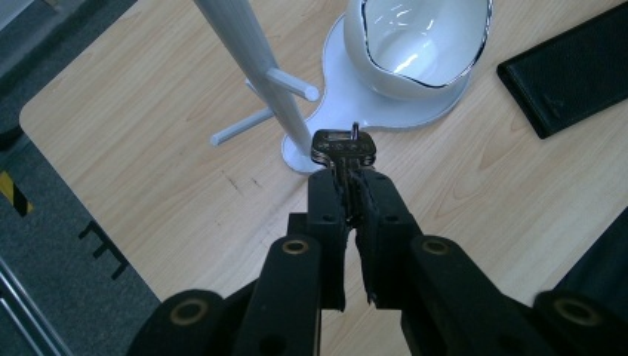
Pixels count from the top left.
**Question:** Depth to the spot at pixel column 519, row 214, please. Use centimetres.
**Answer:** 33.3

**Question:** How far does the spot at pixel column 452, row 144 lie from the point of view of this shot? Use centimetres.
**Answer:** 35.3

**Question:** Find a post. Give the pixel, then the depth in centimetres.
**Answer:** column 245, row 45, 15.1 cm

